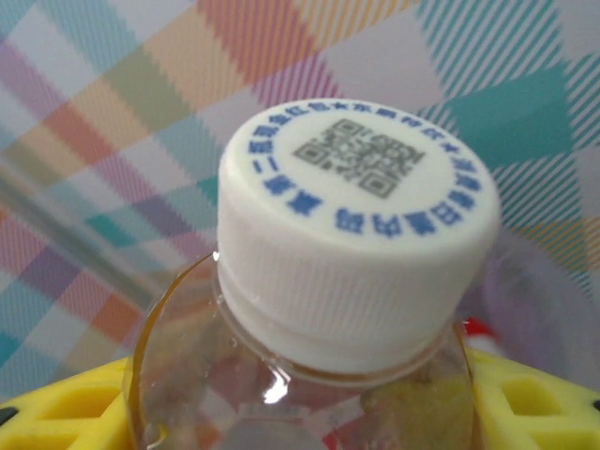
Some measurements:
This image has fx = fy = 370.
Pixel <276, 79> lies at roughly 368 mm from the camera.
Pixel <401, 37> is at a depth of 302 mm.
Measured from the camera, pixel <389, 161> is 67 mm away.
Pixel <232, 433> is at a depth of 60 mm.
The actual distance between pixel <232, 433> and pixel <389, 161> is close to 54 mm.
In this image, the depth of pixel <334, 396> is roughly 64 mm.
